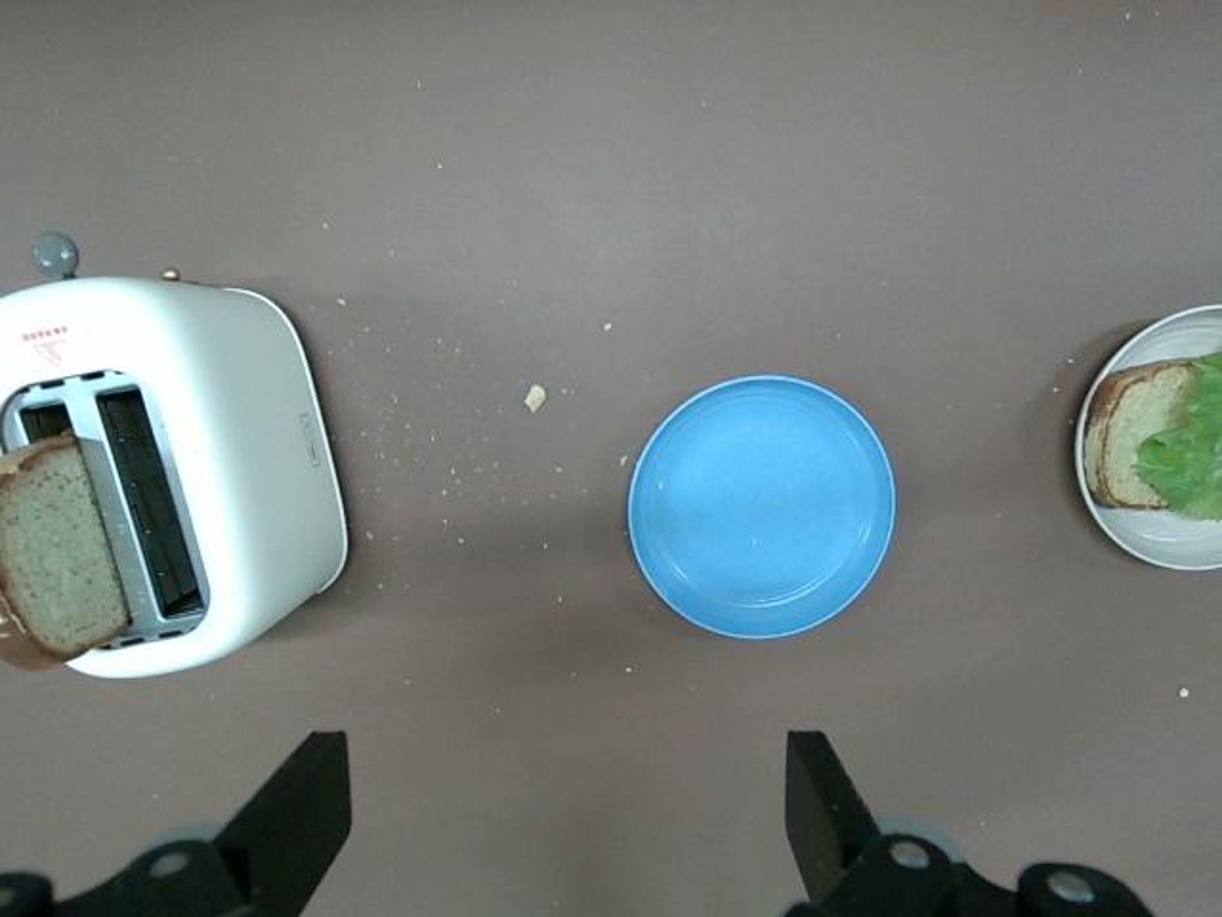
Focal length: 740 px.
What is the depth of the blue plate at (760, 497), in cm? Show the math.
True size ~ 19.8 cm
Opposite edges: (629, 507), (894, 507)
Size in the image = 894 - 629 = 265 px
Depth = focal length * true size / size in the image = 740 * 19.8 / 265 = 55.3 cm
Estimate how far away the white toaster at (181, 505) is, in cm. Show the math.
True size ~ 20.9 cm
Opposite edges: (121, 279), (221, 654)
Size in the image = sqrt((221 - 121)**2 + (654 - 279)**2) = 388 px
Depth = focal length * true size / size in the image = 740 * 20.9 / 388 = 39.9 cm
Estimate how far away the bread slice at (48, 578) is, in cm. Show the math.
True size ~ 10.5 cm
Opposite edges: (12, 451), (71, 657)
Size in the image = sqrt((71 - 12)**2 + (657 - 451)**2) = 214 px
Depth = focal length * true size / size in the image = 740 * 10.5 / 214 = 36.3 cm
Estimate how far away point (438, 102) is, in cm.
52.2
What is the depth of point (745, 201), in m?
0.54
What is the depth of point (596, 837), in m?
0.61
